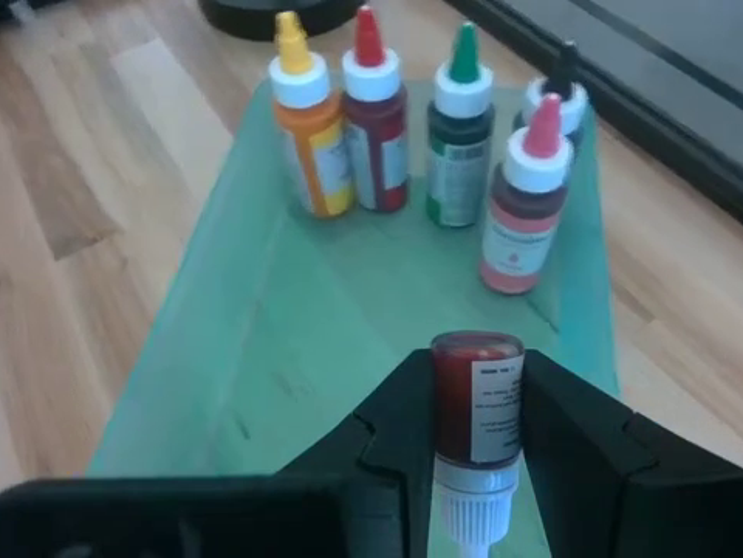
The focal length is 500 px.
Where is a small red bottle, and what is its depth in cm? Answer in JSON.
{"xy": [375, 101], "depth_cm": 24.7}
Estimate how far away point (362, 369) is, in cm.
26.2
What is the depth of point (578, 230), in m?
0.258
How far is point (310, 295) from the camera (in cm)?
28.6
